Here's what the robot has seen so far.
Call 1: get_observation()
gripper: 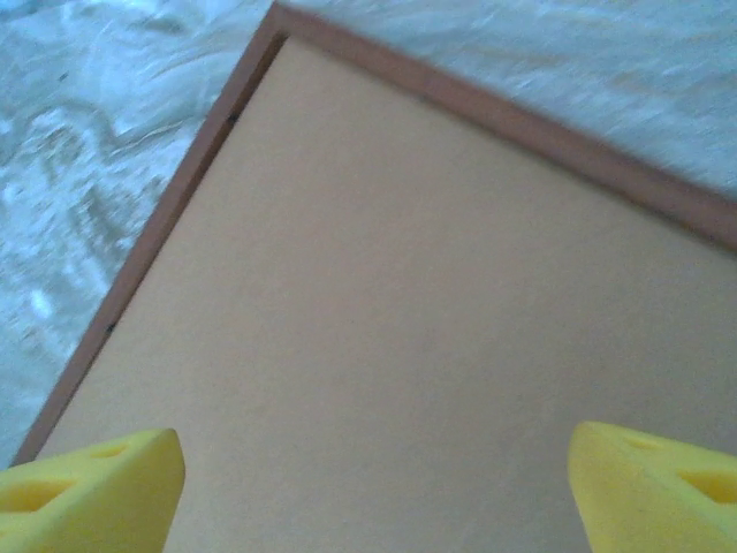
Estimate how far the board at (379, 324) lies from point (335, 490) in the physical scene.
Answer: About 82 mm, straight-line.
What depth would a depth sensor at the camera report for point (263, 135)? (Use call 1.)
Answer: Point (263, 135) sits about 265 mm away.
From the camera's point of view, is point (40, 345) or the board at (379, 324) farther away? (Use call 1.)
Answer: Point (40, 345).
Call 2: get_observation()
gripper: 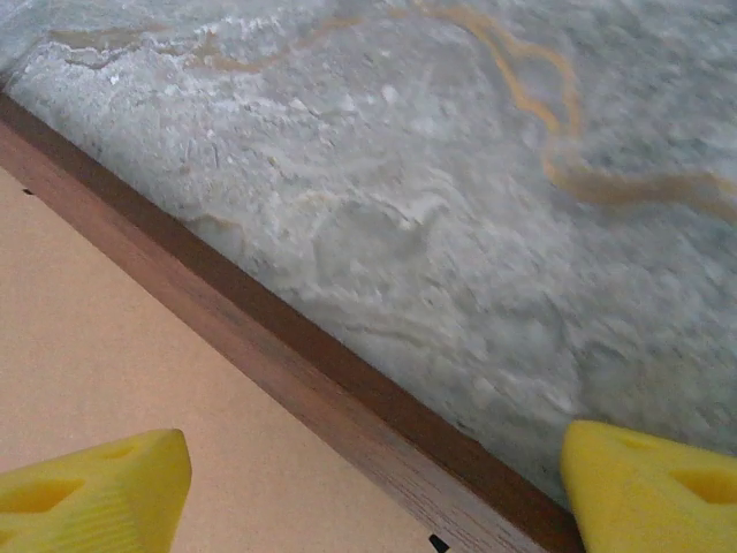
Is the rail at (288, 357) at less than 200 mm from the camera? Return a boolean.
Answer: true
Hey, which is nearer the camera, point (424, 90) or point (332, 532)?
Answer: Going with point (424, 90).
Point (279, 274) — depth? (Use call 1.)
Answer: It's about 246 mm away.
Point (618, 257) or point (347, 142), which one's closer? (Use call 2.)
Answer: Point (618, 257) is closest.
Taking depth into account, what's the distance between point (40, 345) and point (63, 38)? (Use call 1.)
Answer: About 253 mm, straight-line.
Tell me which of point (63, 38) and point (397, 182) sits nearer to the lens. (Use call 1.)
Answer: Point (397, 182), I think.
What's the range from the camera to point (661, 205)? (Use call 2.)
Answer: Point (661, 205) sits about 81 mm away.
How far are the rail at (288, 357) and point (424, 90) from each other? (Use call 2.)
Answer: The distance is about 68 mm.
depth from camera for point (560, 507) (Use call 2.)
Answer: The depth is 94 mm.
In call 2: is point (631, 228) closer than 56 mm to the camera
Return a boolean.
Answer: false
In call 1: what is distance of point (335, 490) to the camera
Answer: Close to 214 mm.
